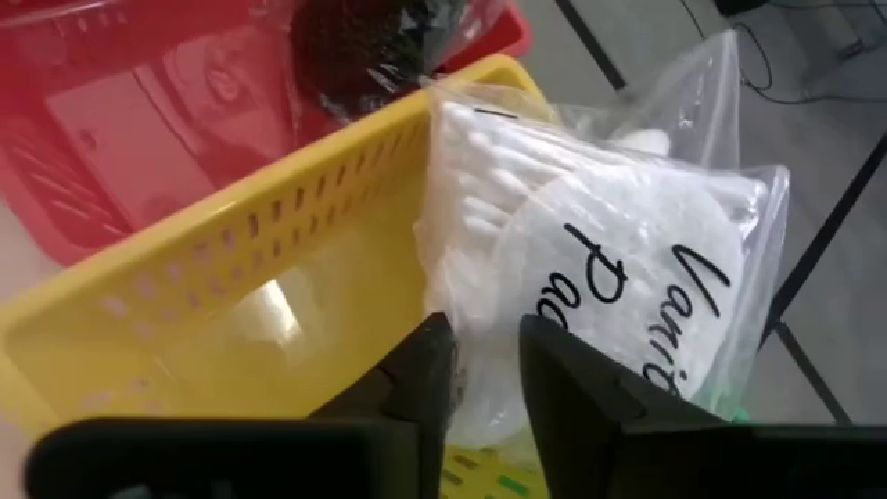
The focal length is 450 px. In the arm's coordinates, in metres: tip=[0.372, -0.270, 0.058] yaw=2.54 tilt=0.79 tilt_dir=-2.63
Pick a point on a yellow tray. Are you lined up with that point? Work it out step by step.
Yellow tray: pixel (223, 319)
Spot straight below the gripper: (487, 328)
Error right in the image ~ -0.060 m
Error up in the image ~ 0.008 m
Image right, in the arm's axes = (cos(yaw), sin(yaw)) = (cos(2.54), sin(2.54)) = (-0.824, 0.566)
Image up, in the arm's axes = (-sin(yaw), cos(yaw)) = (-0.566, -0.824)
Move = error right * image right + error up * image up = -0.060 * (-0.824, 0.566) + 0.008 * (-0.566, -0.824) = (0.045, -0.041) m
New position = tip + move = (0.372, -0.270) + (0.045, -0.041) = (0.417, -0.311) m
Distance to move = sqrt(0.045**2 + (-0.041)**2) = 0.061 m
Lined up (within 0.02 m)? 0.061 >= 0.02, so no
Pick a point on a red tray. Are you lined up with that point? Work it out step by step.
Red tray: pixel (146, 117)
Spot straight below the gripper: (487, 328)
Error right in the image ~ -0.095 m
Error up in the image ~ 0.074 m
Image right, in the arm's axes = (cos(yaw), sin(yaw)) = (cos(2.54), sin(2.54)) = (-0.824, 0.566)
Image up, in the arm's axes = (-sin(yaw), cos(yaw)) = (-0.566, -0.824)
Move = error right * image right + error up * image up = -0.095 * (-0.824, 0.566) + 0.074 * (-0.566, -0.824) = (0.036, -0.115) m
New position = tip + move = (0.372, -0.270) + (0.036, -0.115) = (0.408, -0.385) m
Distance to move = sqrt(0.036**2 + (-0.115)**2) = 0.121 m
Lined up (within 0.02 m)? 0.121 >= 0.02, so no
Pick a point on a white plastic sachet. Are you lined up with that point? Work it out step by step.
White plastic sachet: pixel (580, 233)
Spot straight below the gripper: (487, 328)
Error right in the image ~ 0.012 m
Error up in the image ~ 0.019 m
Image right, in the arm's axes = (cos(yaw), sin(yaw)) = (cos(2.54), sin(2.54)) = (-0.824, 0.566)
Image up, in the arm's axes = (-sin(yaw), cos(yaw)) = (-0.566, -0.824)
Move = error right * image right + error up * image up = 0.012 * (-0.824, 0.566) + 0.019 * (-0.566, -0.824) = (-0.021, -0.009) m
New position = tip + move = (0.372, -0.270) + (-0.021, -0.009) = (0.351, -0.279) m
Distance to move = sqrt((-0.021)**2 + (-0.009)**2) = 0.023 m
Lined up (within 0.02 m)? 0.023 >= 0.02, so no
